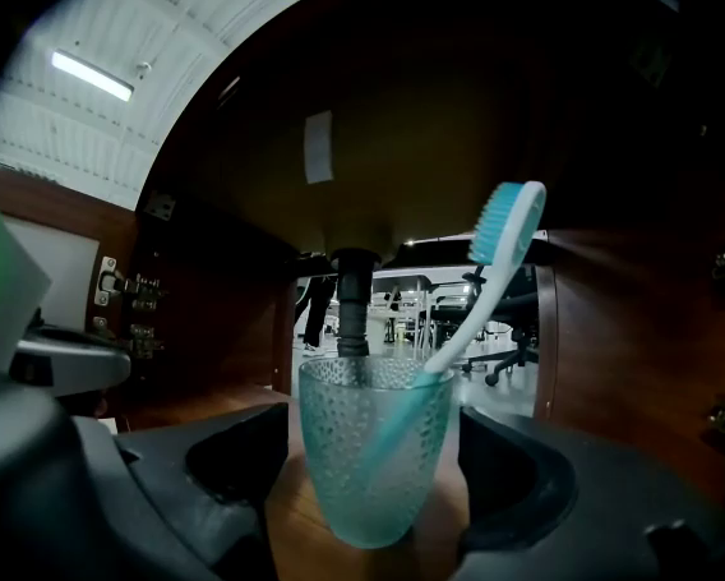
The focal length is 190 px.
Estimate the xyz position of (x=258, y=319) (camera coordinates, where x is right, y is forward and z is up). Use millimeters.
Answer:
(-231, 397, -61)

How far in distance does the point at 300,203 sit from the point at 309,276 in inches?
11.42

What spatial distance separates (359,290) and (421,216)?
0.331ft

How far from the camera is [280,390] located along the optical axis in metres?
0.425

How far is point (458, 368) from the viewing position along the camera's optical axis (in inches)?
46.44

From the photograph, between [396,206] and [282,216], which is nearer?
[396,206]

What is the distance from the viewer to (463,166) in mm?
136

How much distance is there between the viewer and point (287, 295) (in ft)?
1.590

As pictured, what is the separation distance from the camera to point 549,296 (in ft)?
0.775

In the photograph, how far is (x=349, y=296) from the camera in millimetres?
195

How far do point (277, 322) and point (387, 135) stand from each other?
1.430ft

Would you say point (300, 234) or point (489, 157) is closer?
point (489, 157)

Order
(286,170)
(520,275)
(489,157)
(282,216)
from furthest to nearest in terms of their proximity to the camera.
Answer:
(520,275) > (282,216) > (286,170) > (489,157)

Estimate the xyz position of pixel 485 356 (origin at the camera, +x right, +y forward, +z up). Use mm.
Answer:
(753, 1004, -393)

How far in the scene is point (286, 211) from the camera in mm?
209

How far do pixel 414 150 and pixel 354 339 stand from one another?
175mm

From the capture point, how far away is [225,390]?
285mm
